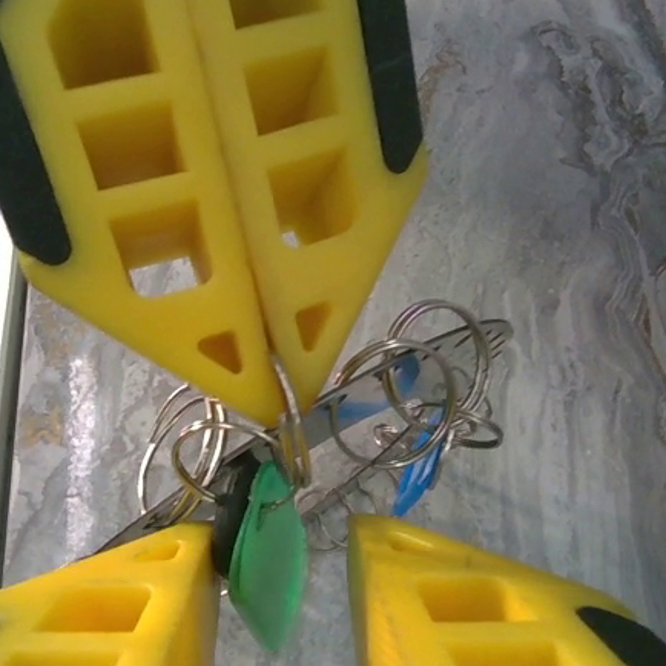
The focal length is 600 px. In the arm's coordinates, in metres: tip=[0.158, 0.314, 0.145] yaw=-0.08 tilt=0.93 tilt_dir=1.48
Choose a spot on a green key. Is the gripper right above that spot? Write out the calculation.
Green key: pixel (273, 567)
Where the gripper would land: (285, 547)
Offset right in the picture ≈ -0.002 m
Offset up in the picture ≈ -0.002 m
Picture right, in the arm's axes = (cos(yaw), sin(yaw)) = (cos(-0.08), sin(-0.08)) = (0.997, -0.080)
Picture up, in the arm's axes = (-sin(yaw), cos(yaw)) = (0.080, 0.997)
Move = offset right * picture right + offset up * picture up = -0.002 * (0.997, -0.080) + (-0.002) * (0.080, 0.997) = (-0.002, -0.002) m
Goal = tip + move = (0.158, 0.314) + (-0.002, -0.002) = (0.156, 0.312) m
Length of the move = sqrt((-0.002)^2 + (-0.002)^2) = 0.003 m
Lined up (within 0.02 m)? 0.003 < 0.02, so yes
